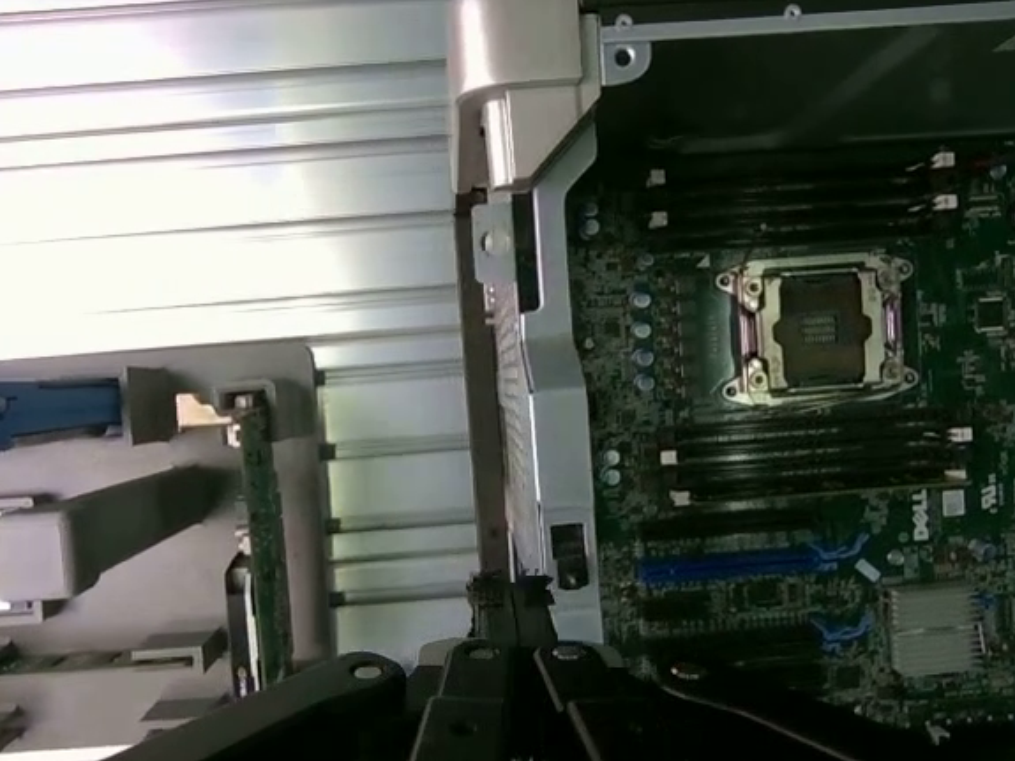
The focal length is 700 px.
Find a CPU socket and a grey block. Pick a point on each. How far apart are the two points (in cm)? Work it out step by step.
CPU socket: at (816, 339), depth ~ 35.3 cm
Grey block: at (52, 550), depth ~ 22.5 cm
Difference in the image plane ~ 32.3 cm
Depth difference = 35.3 - 22.5 = 12.8 cm
Distance = sqrt(difference in the image plane**2 + depth difference**2) = sqrt(32.3**2 + 12.8**2) = 34.7 cm
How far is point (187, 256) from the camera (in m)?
0.37
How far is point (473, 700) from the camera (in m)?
0.09
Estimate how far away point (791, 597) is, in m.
0.36
